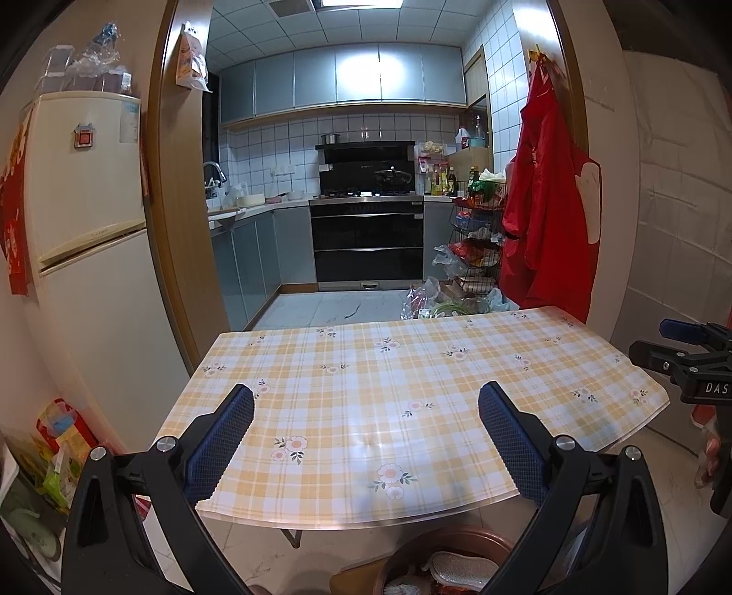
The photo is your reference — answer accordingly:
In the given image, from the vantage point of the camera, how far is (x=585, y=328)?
0.722 metres

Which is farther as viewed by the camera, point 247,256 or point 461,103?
point 461,103

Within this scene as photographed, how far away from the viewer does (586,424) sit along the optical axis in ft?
1.296

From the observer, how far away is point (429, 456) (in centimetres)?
41.2

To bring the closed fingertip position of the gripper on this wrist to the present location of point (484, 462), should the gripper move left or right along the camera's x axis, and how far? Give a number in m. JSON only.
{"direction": "right", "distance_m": 0.199}

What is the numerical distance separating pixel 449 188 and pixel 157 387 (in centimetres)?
232.0

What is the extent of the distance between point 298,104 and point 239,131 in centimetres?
79.3

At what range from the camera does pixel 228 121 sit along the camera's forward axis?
2.024 m

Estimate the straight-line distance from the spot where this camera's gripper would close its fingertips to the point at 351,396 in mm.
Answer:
458

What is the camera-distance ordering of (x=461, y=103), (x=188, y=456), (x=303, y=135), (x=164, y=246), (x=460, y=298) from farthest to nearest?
(x=303, y=135), (x=461, y=103), (x=460, y=298), (x=164, y=246), (x=188, y=456)

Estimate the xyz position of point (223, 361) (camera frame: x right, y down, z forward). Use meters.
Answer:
(-0.378, 0.153, 0.682)

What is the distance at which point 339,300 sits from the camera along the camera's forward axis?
223.5 cm

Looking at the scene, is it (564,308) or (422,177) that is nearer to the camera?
(564,308)

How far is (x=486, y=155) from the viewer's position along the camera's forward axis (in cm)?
163.8

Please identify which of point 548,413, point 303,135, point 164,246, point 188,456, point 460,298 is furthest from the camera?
point 303,135

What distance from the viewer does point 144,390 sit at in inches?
29.05

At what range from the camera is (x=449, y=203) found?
80.39 inches

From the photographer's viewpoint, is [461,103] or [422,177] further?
[422,177]

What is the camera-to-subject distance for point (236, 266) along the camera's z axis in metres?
1.569

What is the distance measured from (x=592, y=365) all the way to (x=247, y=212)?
1.888 meters

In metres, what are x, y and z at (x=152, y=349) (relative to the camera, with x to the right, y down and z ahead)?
(-0.773, 0.166, 0.804)

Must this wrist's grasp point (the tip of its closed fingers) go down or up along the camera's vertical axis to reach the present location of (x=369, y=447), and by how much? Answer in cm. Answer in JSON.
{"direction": "down", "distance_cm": 21.0}

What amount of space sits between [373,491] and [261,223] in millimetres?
1955

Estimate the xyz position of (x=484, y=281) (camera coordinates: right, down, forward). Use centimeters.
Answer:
(78.5, -14.8, 172.5)

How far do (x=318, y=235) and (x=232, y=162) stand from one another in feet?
4.356

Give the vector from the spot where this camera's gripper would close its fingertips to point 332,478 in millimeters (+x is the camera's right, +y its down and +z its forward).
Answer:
(-49, 239, 250)

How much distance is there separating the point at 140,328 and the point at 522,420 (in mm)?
1068
